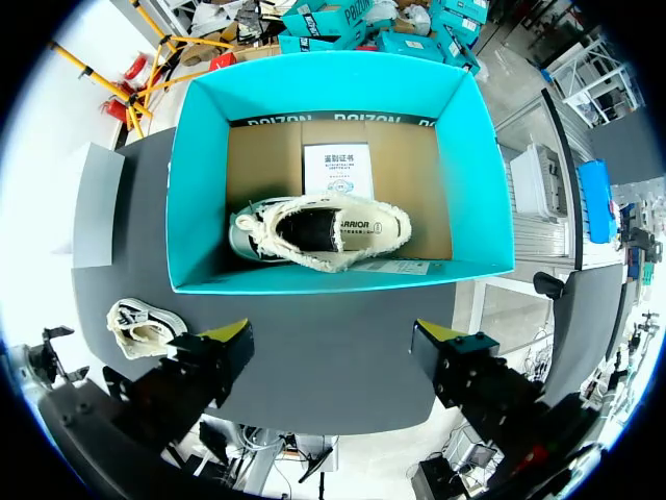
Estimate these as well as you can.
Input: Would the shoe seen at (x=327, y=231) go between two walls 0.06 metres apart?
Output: no
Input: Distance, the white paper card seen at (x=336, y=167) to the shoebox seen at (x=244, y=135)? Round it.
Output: 0.18 metres
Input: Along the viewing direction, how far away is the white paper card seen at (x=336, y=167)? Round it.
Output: 0.35 metres
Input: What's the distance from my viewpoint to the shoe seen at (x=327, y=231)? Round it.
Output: 0.26 metres
